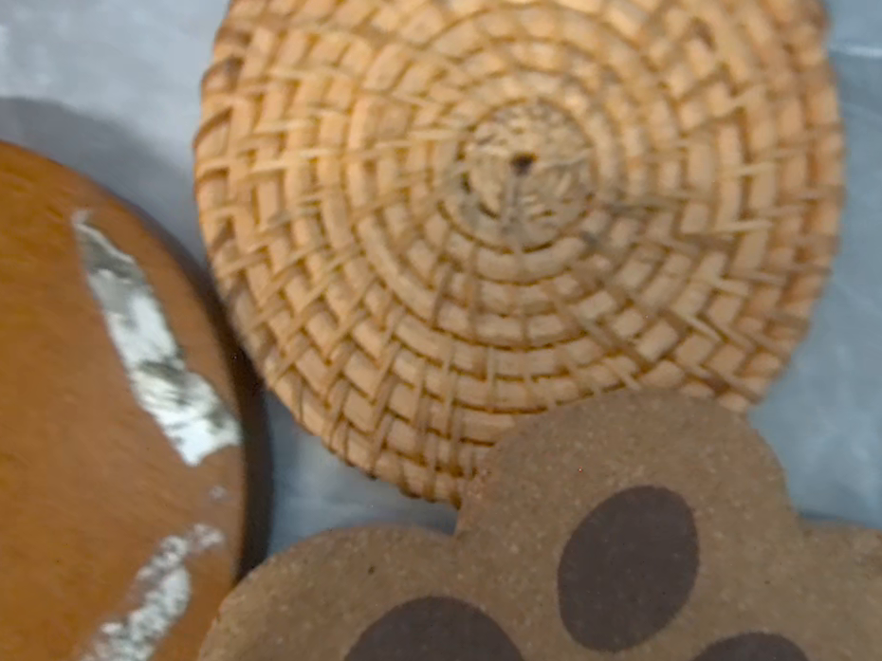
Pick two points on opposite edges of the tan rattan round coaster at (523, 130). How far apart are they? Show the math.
Real size: about 10.7 cm
Edge pixels: (197, 180), (841, 180)
Apparent size = 841 - 197 = 644 px
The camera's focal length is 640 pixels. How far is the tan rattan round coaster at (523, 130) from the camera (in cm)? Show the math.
Distance from the camera = focal length * real size / apparent size = 640 * 10.7 / 644 = 10.6 cm
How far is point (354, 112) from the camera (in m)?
0.11
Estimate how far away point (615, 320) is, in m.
0.10
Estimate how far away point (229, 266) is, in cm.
10.7
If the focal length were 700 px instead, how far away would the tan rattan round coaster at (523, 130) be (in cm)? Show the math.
Distance from the camera = focal length * real size / apparent size = 700 * 10.7 / 644 = 11.6 cm
